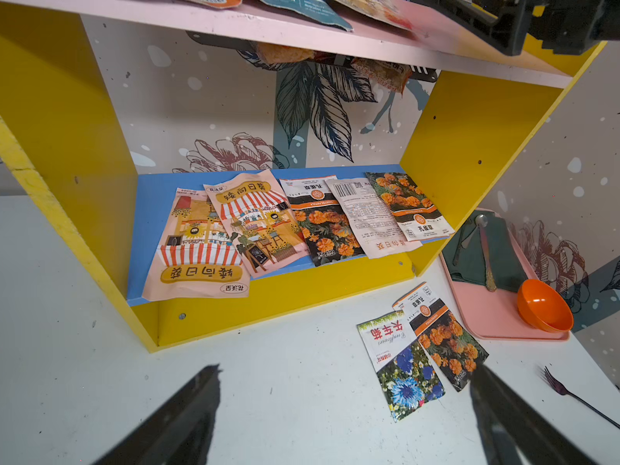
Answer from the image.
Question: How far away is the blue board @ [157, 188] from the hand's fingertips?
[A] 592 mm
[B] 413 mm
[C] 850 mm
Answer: [B] 413 mm

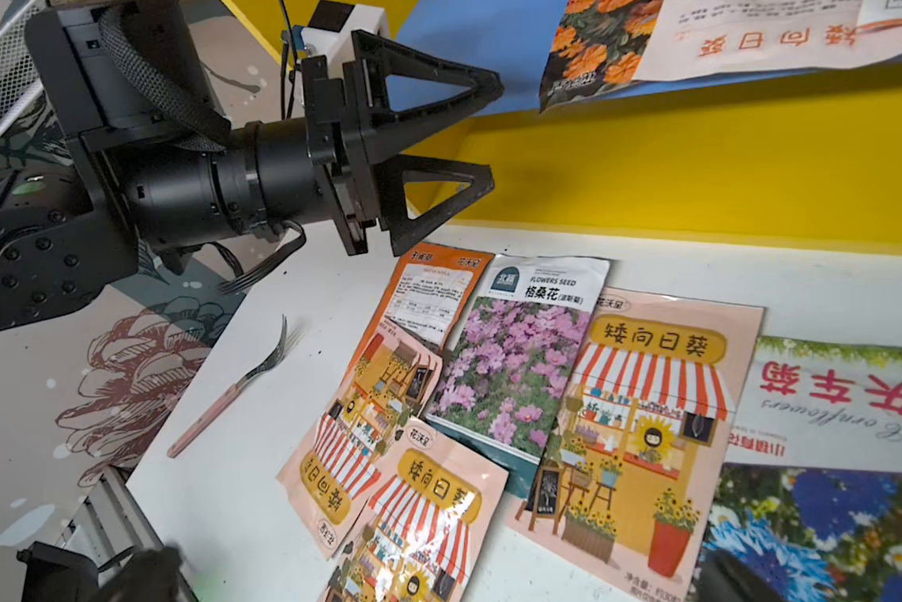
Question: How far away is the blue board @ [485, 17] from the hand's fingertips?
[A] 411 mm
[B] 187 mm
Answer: [A] 411 mm

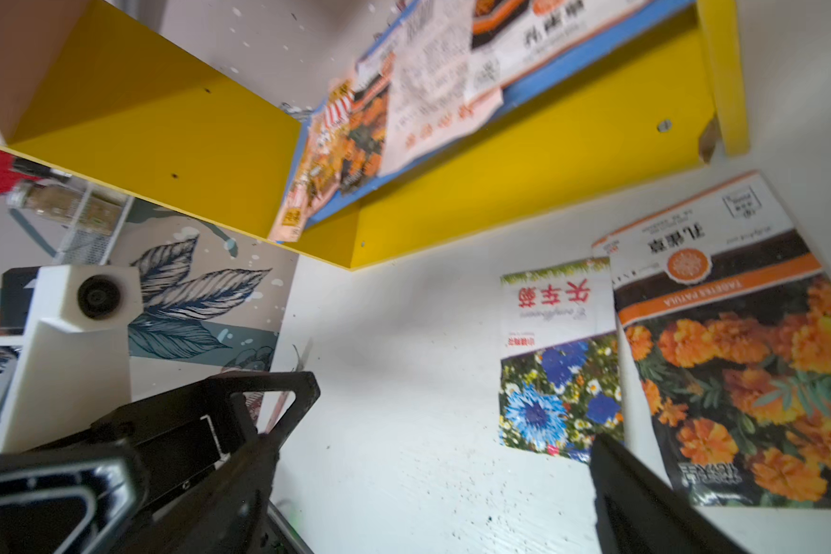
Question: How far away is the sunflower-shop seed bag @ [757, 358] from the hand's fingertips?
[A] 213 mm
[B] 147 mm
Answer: [A] 213 mm

